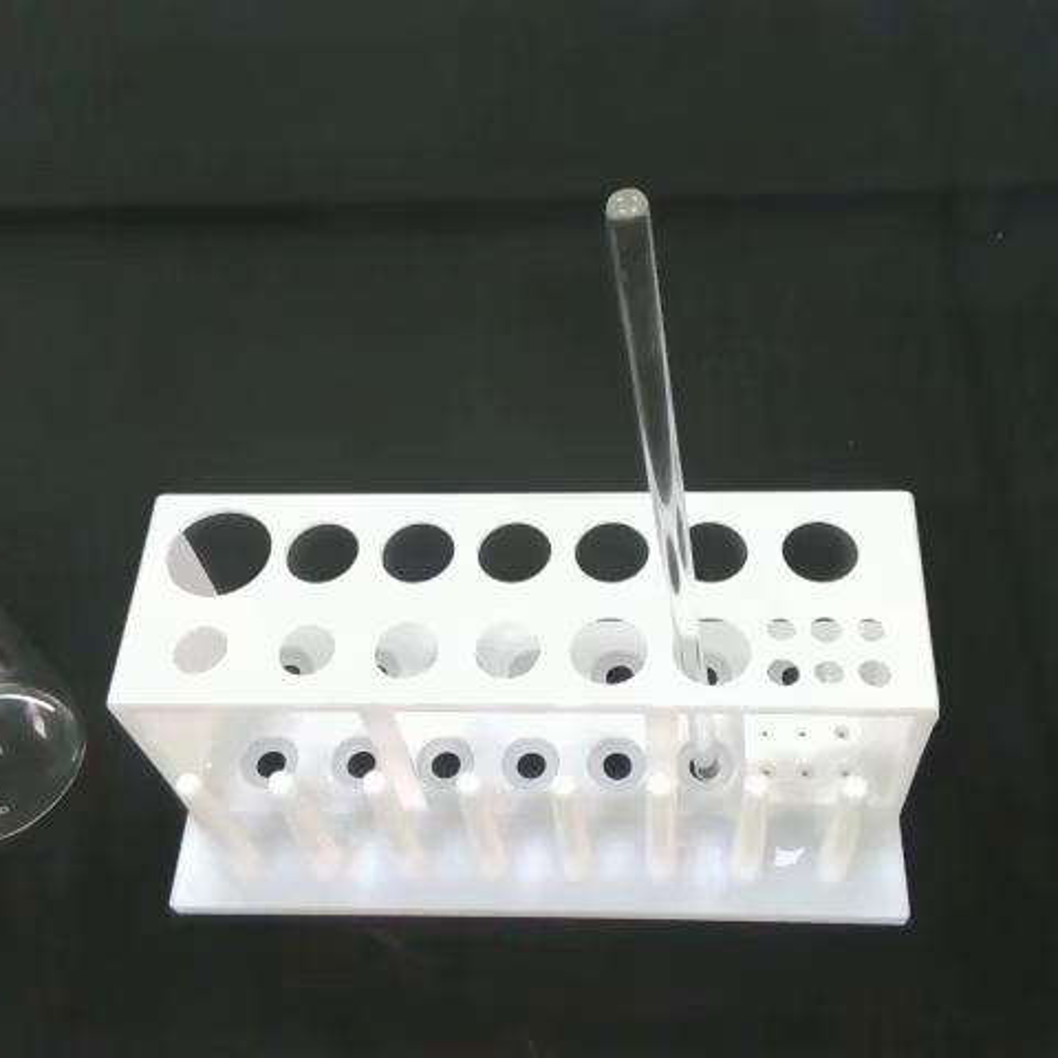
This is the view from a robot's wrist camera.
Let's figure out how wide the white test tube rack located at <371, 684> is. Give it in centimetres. 13.1 centimetres.
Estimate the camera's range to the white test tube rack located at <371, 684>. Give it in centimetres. 36.8 centimetres.
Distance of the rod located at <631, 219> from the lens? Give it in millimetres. 237 millimetres.
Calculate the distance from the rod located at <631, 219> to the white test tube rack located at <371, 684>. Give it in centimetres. 17.6 centimetres.
